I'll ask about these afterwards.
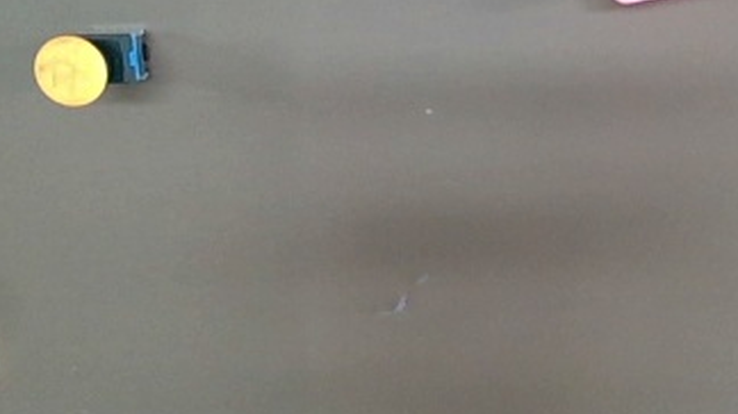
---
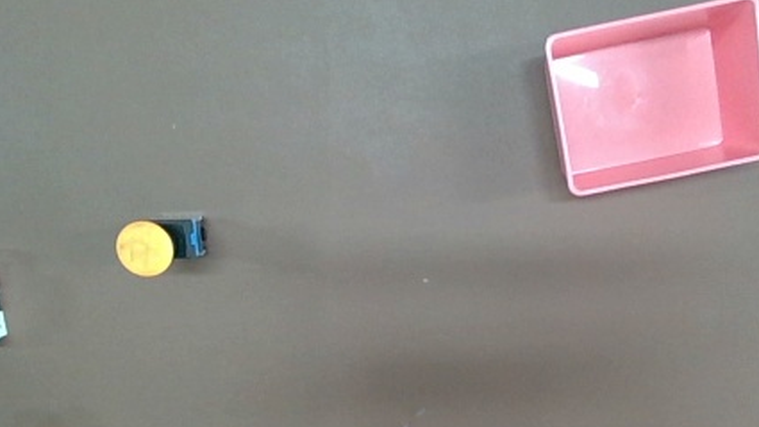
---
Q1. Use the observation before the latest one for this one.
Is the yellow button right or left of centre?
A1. left

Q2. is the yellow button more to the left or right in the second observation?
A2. left

